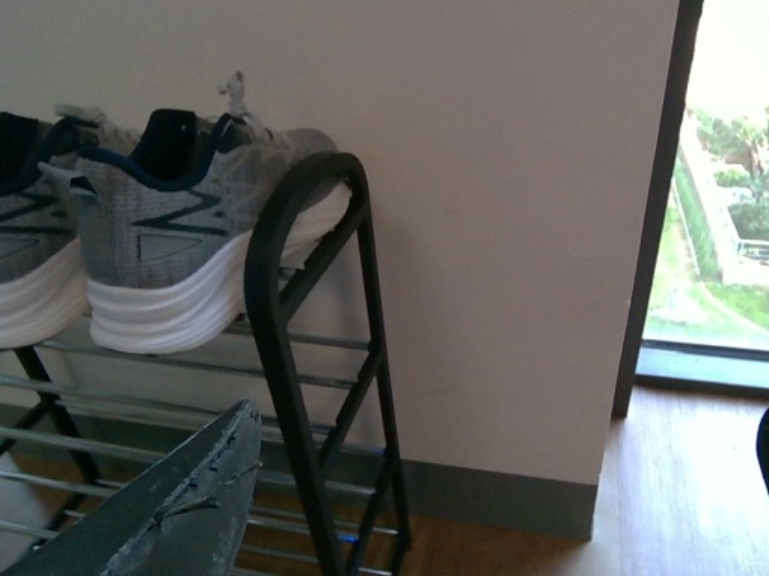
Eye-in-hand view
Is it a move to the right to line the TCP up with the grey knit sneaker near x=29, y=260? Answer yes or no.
No.
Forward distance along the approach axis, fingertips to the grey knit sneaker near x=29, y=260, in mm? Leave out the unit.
247
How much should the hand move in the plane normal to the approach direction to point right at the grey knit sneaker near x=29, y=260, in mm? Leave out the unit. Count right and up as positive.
(-273, -99)
